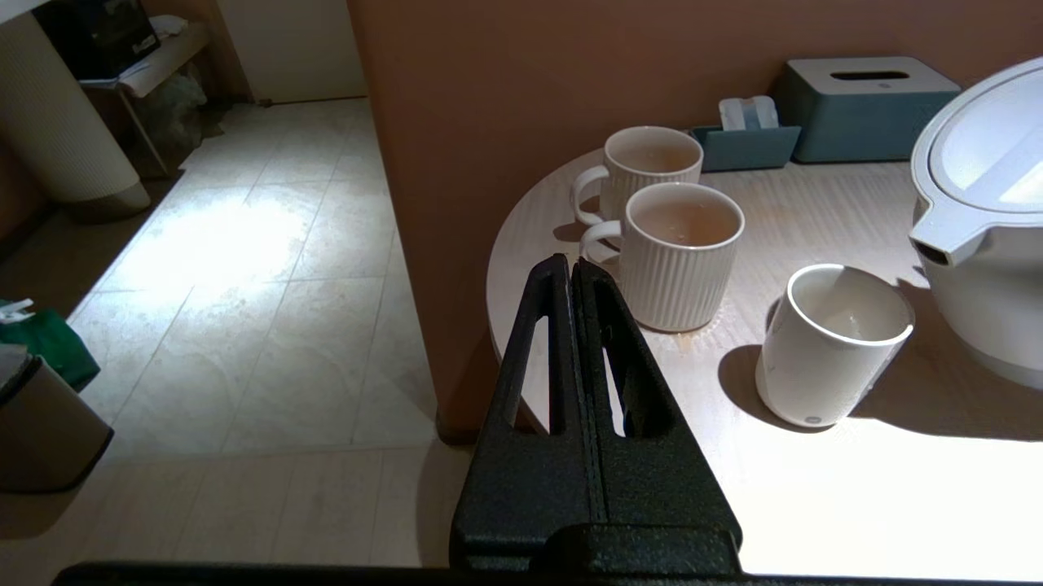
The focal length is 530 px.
Give the true size of the cup near (809,377) along its longest axis.
A. 19.3cm
B. 11.6cm
B. 11.6cm

Find the depth of the cup near (809,377).
A. 69.4cm
B. 34.9cm
B. 34.9cm

Camera distance of the grey-blue tissue box near (864,102)?
A. 60.8cm
B. 7.5cm
C. 15.1cm
D. 30.3cm
A. 60.8cm

